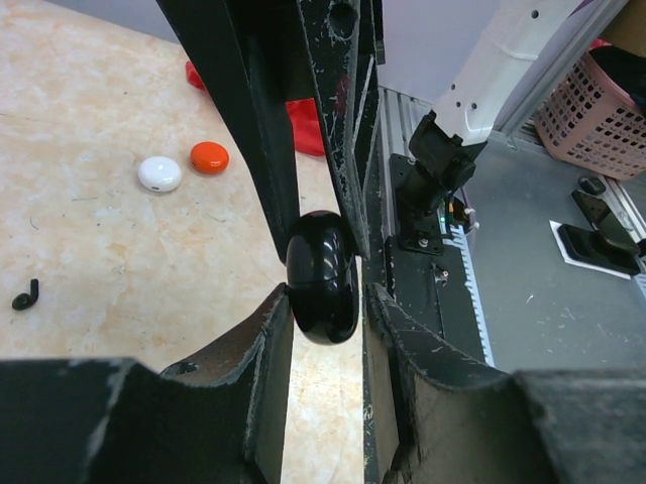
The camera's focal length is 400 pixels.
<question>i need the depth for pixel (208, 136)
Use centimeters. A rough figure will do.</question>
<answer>55 cm</answer>
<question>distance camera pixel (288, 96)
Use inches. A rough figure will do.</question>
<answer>7 in</answer>
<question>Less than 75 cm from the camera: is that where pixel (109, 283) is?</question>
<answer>yes</answer>
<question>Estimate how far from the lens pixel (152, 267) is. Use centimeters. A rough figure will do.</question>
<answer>41 cm</answer>
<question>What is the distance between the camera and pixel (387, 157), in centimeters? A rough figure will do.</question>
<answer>66 cm</answer>
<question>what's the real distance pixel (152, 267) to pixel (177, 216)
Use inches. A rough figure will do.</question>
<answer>3 in</answer>
